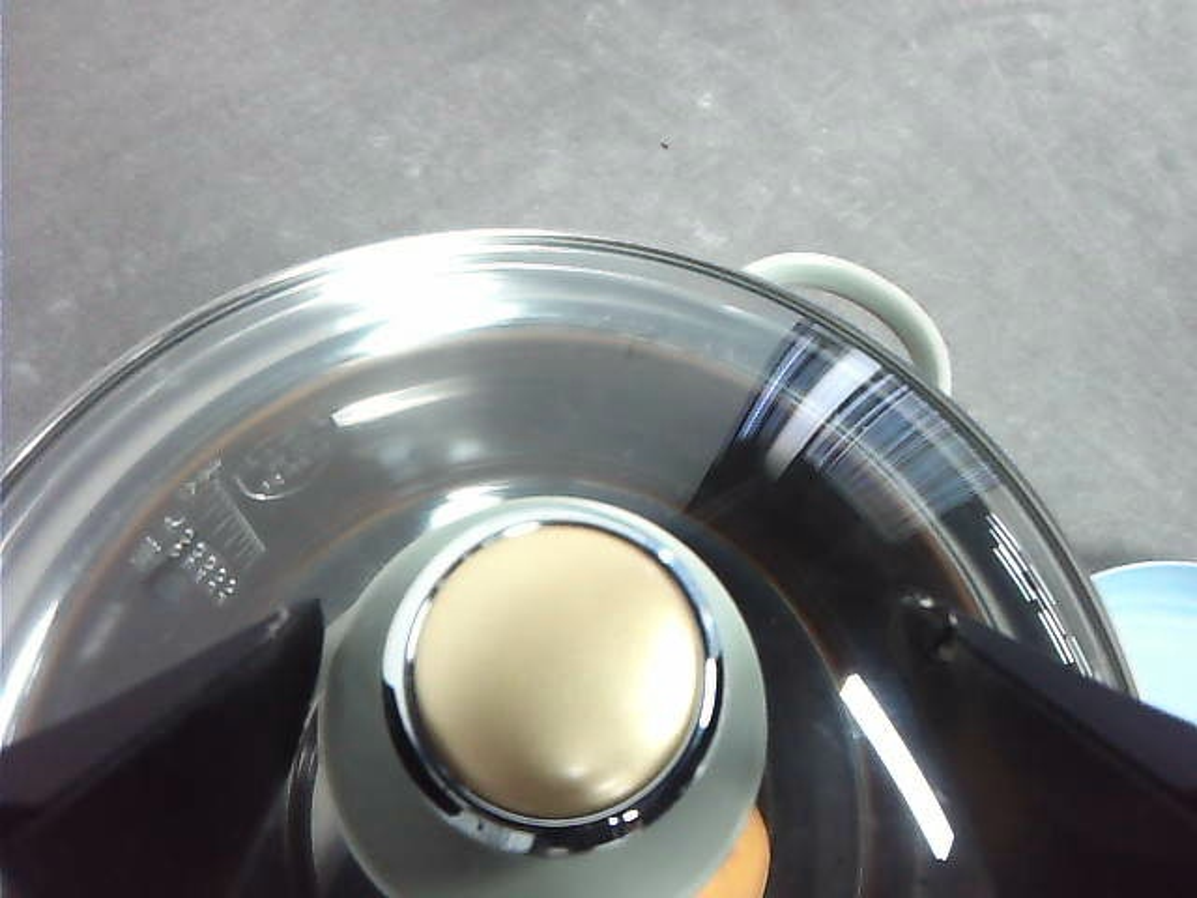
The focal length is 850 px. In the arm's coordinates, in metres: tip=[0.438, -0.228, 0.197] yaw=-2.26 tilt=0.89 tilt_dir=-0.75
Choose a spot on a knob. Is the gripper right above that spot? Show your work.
Knob: pixel (563, 683)
Spot straight below the gripper: (611, 621)
Gap right in the picture ≈ -0.007 m
Gap up in the picture ≈ -0.014 m
Picture right, in the arm's axes = (cos(yaw), sin(yaw)) = (cos(-2.26), sin(-2.26)) = (-0.636, -0.772)
Picture up, in the arm's axes = (-sin(yaw), cos(yaw)) = (0.772, -0.636)
Move = gap right × picture right + gap up × picture up = -0.007 × (-0.636, -0.772) + (-0.014) × (0.772, -0.636) = (-0.006, 0.014) m
Target = tip + move = (0.438, -0.228) + (-0.006, 0.014) = (0.432, -0.214) m
Length of the move = √((-0.006)² + 0.014²) = 0.015 m
Lined up (within 0.02 m)? 0.015 < 0.02, so yes
